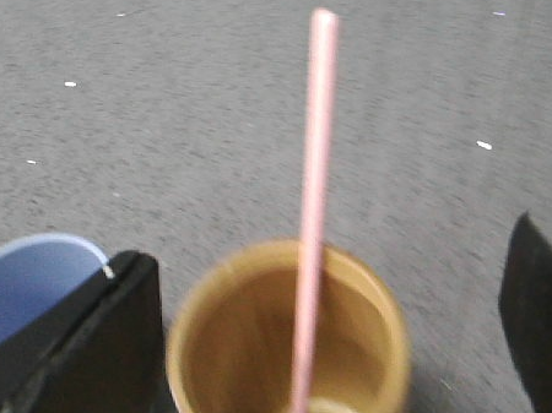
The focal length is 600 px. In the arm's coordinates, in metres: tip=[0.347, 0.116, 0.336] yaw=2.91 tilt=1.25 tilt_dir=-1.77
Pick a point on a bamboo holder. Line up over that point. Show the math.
Bamboo holder: pixel (287, 342)
Going straight down, the gripper lands: below the picture
Error right in the picture ~ -0.032 m
Error up in the picture ~ 0.077 m
Picture right, in the arm's axes = (cos(yaw), sin(yaw)) = (cos(2.91), sin(2.91)) = (-0.973, 0.230)
Picture up, in the arm's axes = (-sin(yaw), cos(yaw)) = (-0.230, -0.973)
Move = error right * picture right + error up * picture up = -0.032 * (-0.973, 0.230) + 0.077 * (-0.230, -0.973) = (0.013, -0.082) m
Target = tip + move = (0.347, 0.116) + (0.013, -0.082) = (0.360, 0.034) m
Length of the move = sqrt(0.013**2 + (-0.082)**2) = 0.083 m
Lined up before moving (within 0.02 m)? 0.083 >= 0.02, so no
